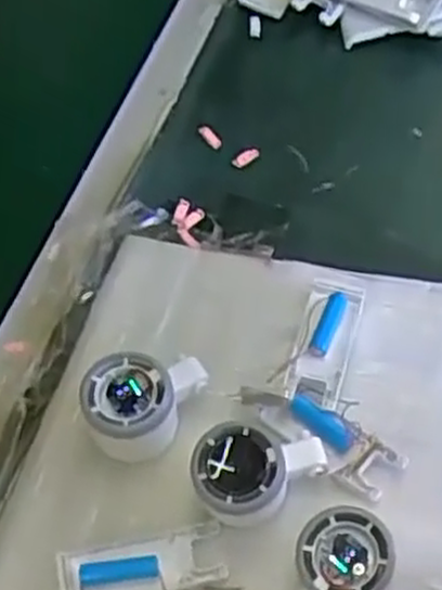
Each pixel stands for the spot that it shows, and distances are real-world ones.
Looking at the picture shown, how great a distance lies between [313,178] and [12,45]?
1.712 feet

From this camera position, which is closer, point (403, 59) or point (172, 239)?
point (172, 239)

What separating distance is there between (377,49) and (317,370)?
0.34 m

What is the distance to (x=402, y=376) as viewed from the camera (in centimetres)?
59.1

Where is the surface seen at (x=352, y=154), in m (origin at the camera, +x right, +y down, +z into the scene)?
(0.109, -0.114, 0.709)

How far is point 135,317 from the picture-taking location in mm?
626

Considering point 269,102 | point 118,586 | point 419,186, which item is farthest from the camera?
point 269,102

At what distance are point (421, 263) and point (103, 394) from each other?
26.8cm

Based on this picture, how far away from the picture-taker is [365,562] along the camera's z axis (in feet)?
1.55

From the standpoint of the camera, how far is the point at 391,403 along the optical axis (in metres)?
0.58

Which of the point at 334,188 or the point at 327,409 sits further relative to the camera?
the point at 334,188

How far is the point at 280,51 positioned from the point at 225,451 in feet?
1.36

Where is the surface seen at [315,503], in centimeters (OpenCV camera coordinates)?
(6.2, 13.7, 54.0)

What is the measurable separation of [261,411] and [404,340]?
4.81 inches

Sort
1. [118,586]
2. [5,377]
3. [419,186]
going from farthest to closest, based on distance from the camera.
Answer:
[419,186]
[5,377]
[118,586]

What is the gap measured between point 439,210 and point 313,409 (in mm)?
206

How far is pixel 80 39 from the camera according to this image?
108.9 cm

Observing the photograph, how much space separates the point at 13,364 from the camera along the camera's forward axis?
0.62m

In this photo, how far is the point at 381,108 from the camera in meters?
0.74

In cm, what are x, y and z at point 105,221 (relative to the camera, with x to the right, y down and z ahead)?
(-8.7, -5.4, 66.6)

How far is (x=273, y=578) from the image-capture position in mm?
513

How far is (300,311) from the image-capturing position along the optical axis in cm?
62.1

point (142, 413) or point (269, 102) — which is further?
point (269, 102)
